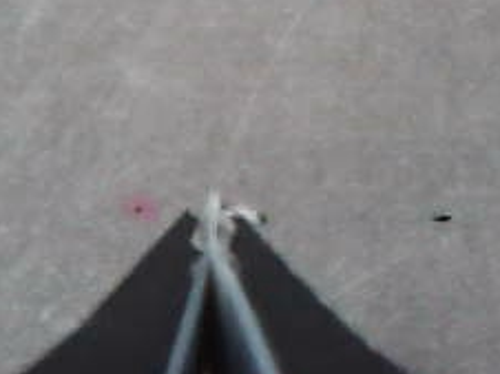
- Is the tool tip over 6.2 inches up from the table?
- No.
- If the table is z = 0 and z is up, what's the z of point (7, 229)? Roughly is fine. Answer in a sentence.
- It's 0 inches up.
